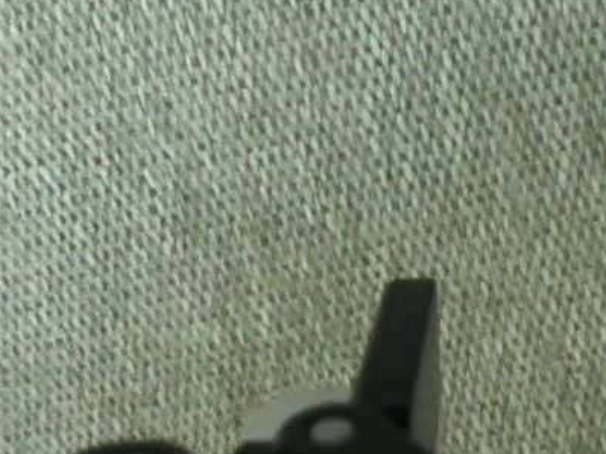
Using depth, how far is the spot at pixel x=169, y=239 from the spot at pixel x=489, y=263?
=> 7.4 cm.
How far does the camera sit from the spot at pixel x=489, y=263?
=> 25.7 cm.
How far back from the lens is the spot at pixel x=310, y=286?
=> 26.8 cm.
